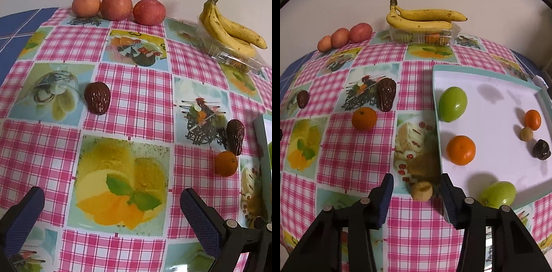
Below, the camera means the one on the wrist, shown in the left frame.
> Compute the depth difference, the checked table at column 135, row 102 minus the surface at column 59, row 219. Answer in a sentence.
The additional distance from the camera to the checked table at column 135, row 102, beyond the surface at column 59, row 219, is 0.078 m.
> distance camera the surface at column 201, row 253
Answer in a sentence.
Looking through the camera, the surface at column 201, row 253 is about 0.164 m away.
> Depth of the loose orange at column 226, row 163 from the viewer? Answer in a sentence.
The estimated depth of the loose orange at column 226, row 163 from the camera is 0.193 m.
